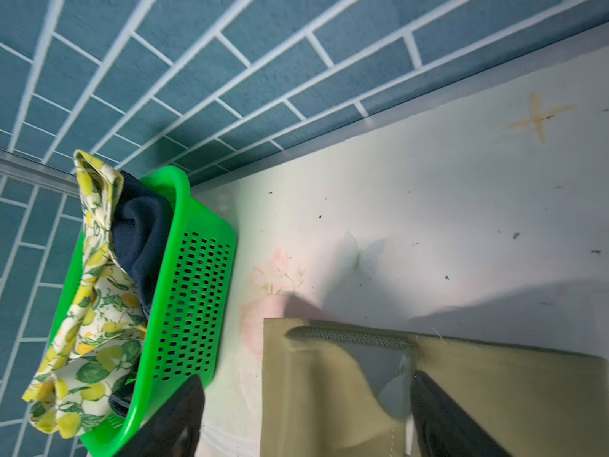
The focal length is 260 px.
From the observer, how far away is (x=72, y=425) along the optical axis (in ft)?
0.763

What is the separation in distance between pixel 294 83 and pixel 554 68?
0.619ft

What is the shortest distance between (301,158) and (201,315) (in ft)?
0.639

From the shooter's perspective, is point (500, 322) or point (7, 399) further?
point (7, 399)

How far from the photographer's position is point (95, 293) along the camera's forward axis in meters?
0.289

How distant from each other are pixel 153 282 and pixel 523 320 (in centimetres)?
29.4

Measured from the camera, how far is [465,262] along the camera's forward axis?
0.175 metres

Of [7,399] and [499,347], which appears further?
[7,399]

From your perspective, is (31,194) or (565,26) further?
(31,194)

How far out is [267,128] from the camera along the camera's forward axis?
303 millimetres

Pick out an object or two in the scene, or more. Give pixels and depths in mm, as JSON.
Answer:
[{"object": "navy skirt", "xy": [141, 237], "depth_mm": 257}, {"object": "green basket", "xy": [192, 285], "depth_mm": 259}, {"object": "lemon-print skirt", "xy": [90, 317], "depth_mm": 274}]

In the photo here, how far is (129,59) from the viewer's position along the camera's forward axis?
0.229 metres

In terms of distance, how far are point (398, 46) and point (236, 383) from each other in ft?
1.073

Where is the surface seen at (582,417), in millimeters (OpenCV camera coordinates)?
(135, 86, 125)

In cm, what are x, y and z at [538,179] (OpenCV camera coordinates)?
(14.6, -2.9, 16.4)

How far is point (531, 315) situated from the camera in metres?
0.149

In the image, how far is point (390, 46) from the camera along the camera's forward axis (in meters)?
0.202

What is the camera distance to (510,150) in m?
0.177
